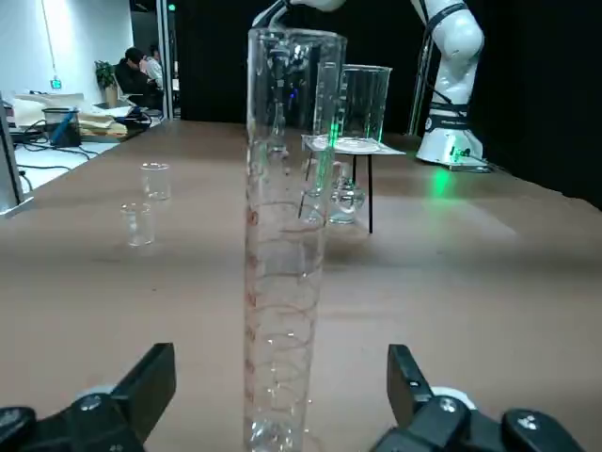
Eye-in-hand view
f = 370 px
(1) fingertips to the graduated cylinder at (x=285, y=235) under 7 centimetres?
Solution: Yes.
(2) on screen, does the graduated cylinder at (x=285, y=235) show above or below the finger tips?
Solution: Above.
